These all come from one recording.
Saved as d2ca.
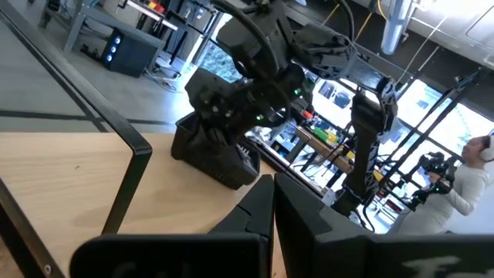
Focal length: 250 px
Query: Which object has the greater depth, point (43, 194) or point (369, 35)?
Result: point (369, 35)
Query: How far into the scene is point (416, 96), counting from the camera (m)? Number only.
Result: 3.66
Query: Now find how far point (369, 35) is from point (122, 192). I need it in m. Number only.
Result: 4.41
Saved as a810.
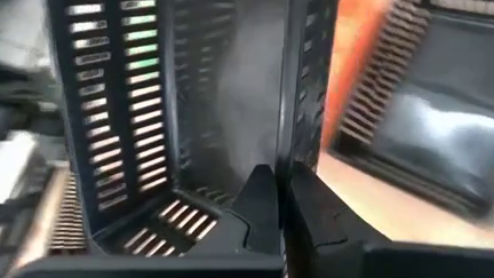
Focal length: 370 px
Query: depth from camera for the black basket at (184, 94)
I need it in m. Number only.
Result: 0.19
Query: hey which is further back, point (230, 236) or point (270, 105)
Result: point (270, 105)
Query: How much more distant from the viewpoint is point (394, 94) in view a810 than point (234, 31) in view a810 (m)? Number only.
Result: 0.17
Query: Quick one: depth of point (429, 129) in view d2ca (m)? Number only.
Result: 3.60
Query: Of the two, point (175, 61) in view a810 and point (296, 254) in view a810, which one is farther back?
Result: point (175, 61) in view a810
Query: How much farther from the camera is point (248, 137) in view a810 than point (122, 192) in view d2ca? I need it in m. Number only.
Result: 0.05
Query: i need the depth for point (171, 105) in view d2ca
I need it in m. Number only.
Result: 3.36
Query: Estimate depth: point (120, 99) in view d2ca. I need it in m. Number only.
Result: 2.62
